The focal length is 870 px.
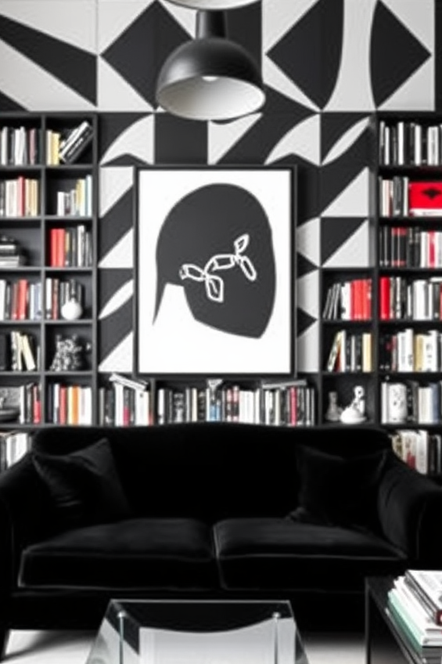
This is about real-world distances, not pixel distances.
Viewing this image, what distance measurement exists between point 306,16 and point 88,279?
2.21 meters

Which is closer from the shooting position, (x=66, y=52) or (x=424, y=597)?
(x=424, y=597)

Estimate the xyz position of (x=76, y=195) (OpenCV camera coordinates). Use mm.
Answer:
(-920, -868, 5470)

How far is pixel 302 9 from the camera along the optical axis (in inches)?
220

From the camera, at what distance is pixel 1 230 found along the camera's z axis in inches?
219

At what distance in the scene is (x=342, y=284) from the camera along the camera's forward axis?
553cm

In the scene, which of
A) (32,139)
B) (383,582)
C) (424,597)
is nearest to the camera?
(424,597)

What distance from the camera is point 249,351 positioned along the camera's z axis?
5.51 metres

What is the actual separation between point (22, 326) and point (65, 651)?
248 centimetres

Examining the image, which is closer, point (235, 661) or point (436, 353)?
point (235, 661)

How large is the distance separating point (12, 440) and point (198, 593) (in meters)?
2.21

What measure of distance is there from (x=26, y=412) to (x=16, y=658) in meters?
2.09

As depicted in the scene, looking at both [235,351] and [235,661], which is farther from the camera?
[235,351]

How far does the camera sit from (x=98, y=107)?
5560mm

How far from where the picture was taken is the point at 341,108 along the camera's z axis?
5577mm

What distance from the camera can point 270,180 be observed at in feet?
18.0

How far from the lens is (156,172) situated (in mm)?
5485

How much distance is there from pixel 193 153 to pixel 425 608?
12.1 ft

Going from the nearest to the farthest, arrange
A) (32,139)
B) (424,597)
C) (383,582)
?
(424,597)
(383,582)
(32,139)

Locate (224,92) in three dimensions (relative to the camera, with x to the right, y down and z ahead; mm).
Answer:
(12, -924, 3317)

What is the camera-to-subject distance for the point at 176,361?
551 cm

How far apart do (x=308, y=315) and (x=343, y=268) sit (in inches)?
14.6

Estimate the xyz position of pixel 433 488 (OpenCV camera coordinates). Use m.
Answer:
(0.88, 0.64, 3.61)
